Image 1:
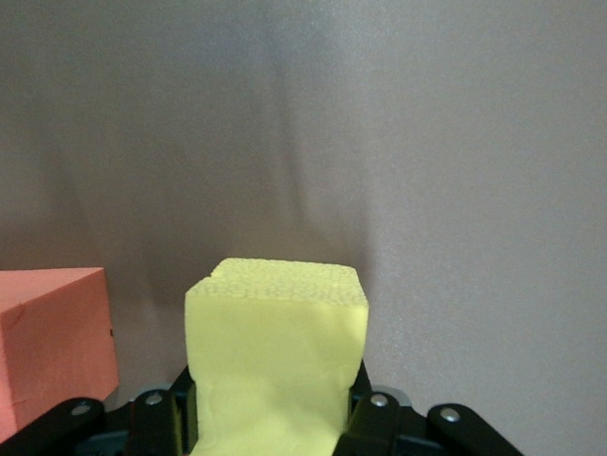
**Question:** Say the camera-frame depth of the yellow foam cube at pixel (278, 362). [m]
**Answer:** 0.120

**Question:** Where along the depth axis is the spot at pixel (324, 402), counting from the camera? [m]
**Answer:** 0.122

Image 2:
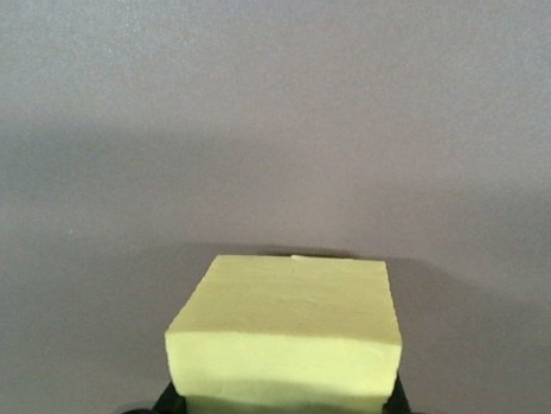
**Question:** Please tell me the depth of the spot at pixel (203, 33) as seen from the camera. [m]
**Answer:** 0.189

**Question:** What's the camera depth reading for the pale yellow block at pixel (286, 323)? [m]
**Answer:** 0.124

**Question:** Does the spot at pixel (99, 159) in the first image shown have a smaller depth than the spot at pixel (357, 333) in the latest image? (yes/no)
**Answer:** no

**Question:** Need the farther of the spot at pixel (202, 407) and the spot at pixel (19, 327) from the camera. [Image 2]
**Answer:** spot at pixel (19, 327)

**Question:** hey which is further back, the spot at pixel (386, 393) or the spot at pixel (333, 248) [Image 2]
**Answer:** spot at pixel (333, 248)

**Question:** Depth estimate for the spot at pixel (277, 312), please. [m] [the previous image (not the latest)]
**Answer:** 0.116

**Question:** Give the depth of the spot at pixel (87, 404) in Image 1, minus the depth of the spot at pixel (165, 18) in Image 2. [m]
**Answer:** -0.084

